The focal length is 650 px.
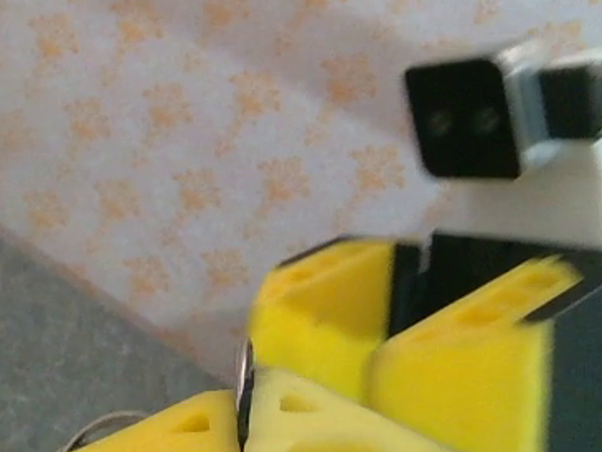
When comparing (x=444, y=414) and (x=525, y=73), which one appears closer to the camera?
(x=444, y=414)

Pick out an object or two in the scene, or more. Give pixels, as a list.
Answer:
- keyring [248,365]

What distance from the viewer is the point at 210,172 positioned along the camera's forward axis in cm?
67.9

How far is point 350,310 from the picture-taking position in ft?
0.684

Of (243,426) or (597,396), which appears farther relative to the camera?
(597,396)

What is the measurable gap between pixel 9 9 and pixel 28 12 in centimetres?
2.3

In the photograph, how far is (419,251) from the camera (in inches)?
9.09

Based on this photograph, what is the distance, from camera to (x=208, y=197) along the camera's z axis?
68.9 cm

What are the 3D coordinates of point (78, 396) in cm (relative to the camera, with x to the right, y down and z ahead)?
(-20.3, 15.5, 58.6)

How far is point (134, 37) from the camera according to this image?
25.01 inches

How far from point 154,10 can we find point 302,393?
60.2cm

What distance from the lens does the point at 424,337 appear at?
0.152 metres

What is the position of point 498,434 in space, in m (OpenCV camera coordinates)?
(0.041, 0.043, 0.145)

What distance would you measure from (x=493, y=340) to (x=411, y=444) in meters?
0.075

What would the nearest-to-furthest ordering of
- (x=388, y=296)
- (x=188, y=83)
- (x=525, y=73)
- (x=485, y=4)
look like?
(x=525, y=73)
(x=388, y=296)
(x=485, y=4)
(x=188, y=83)

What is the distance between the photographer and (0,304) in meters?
0.616

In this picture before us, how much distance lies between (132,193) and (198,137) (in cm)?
10.3

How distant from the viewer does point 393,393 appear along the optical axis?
14.7 centimetres
